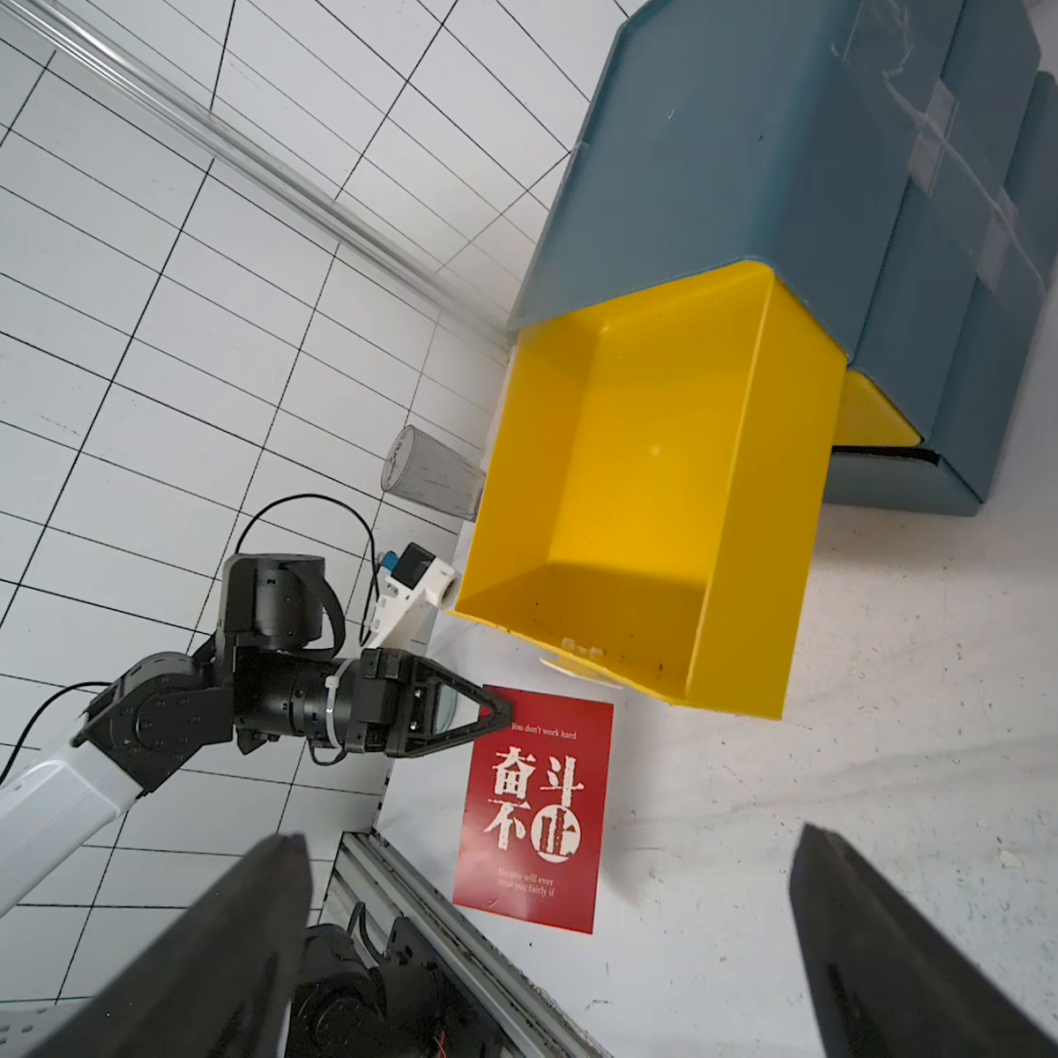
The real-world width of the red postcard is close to 4.1 inches.
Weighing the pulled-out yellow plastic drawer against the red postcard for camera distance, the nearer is the pulled-out yellow plastic drawer.
